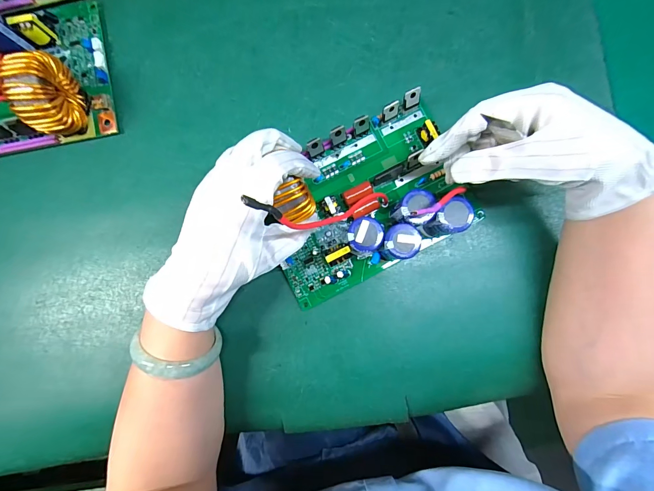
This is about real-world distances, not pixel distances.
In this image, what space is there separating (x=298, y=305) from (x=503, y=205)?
0.745ft

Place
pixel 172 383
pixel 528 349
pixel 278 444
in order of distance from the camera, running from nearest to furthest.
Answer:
1. pixel 172 383
2. pixel 528 349
3. pixel 278 444

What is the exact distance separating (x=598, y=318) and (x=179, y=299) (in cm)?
33.0

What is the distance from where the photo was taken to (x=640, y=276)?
0.800 ft

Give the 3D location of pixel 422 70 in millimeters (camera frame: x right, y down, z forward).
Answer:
(96, -177, 333)

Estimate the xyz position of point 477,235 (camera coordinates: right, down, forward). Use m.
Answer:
(0.149, -0.010, 0.325)

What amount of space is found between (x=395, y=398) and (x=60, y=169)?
1.338ft

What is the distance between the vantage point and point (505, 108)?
233mm

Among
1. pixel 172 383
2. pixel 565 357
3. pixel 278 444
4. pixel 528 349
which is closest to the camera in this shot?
pixel 172 383

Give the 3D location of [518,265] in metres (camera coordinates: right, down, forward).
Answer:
(0.188, 0.019, 0.322)

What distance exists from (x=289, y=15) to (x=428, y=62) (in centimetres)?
15.0

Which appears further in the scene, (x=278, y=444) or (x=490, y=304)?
(x=278, y=444)

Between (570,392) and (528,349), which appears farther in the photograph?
(528,349)

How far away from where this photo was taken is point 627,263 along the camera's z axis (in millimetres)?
245

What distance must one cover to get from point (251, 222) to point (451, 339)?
22.3 cm

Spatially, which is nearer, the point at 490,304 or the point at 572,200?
the point at 572,200

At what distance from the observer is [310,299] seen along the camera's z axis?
319 millimetres

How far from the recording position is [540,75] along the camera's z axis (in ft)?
1.08

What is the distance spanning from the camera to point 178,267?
0.26 meters

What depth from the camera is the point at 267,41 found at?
0.34 m

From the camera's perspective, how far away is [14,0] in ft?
1.07

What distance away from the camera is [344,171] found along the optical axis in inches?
12.76

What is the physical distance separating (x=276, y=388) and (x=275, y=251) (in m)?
0.14
